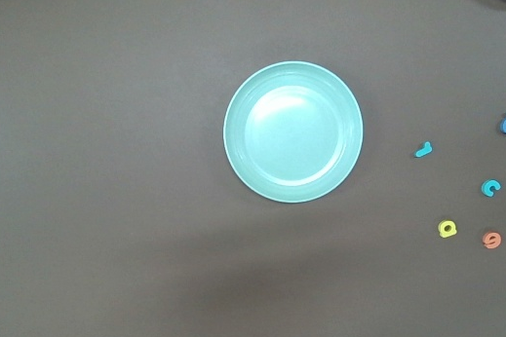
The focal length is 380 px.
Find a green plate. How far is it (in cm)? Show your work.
Pixel: (291, 121)
Endpoints: (292, 61), (292, 202)
Size in pixels = 202 - 61 = 141 px
Physical size ~ 19.7 cm
Depth = focal length * physical size / size in pixels = 380 * 19.7 / 141 = 53.1 cm
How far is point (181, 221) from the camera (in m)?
0.58
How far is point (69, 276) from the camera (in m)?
0.59
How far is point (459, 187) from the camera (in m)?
0.58
